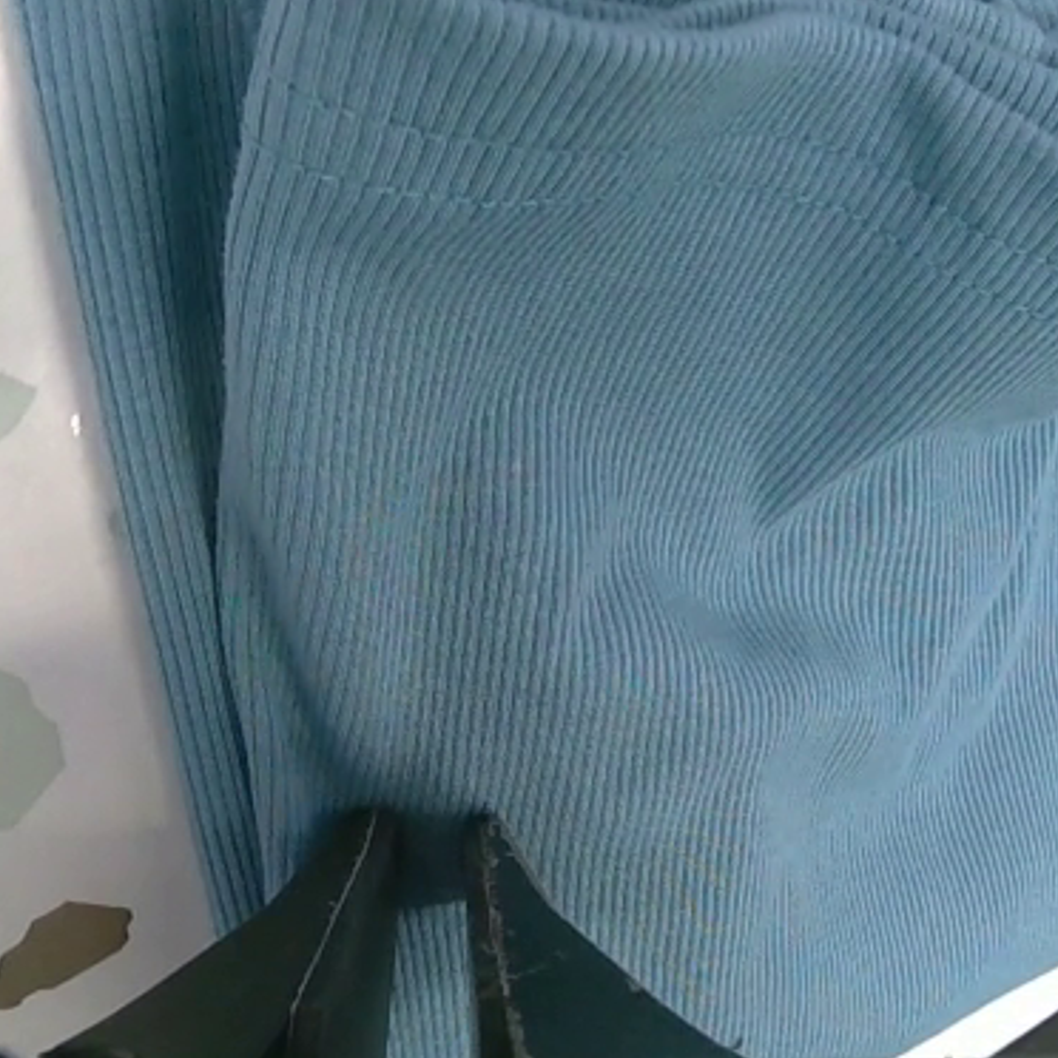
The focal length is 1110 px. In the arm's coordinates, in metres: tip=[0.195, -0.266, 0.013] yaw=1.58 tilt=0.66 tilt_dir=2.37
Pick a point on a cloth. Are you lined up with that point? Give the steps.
Cloth: pixel (669, 379)
Going straight down, the gripper lands at: (426, 835)
Error right in the picture ≈ 0.041 m
Error up in the picture ≈ 0.056 m
Picture right, in the arm's axes = (cos(yaw), sin(yaw)) = (cos(1.58), sin(1.58)) = (-0.009, 1.000)
Picture up, in the arm's axes = (-sin(yaw), cos(yaw)) = (-1.000, -0.009)
Move = error right · picture right + error up · picture up = 0.041 · (-0.009, 1.000) + 0.056 · (-1.000, -0.009) = (-0.056, 0.040) m
Target = tip + move = (0.195, -0.266) + (-0.056, 0.040) = (0.139, -0.226) m
Distance to move = √((-0.056)² + 0.040²) = 0.069 m
Lined up (within 0.02 m)? 0.069 ≥ 0.02, so no
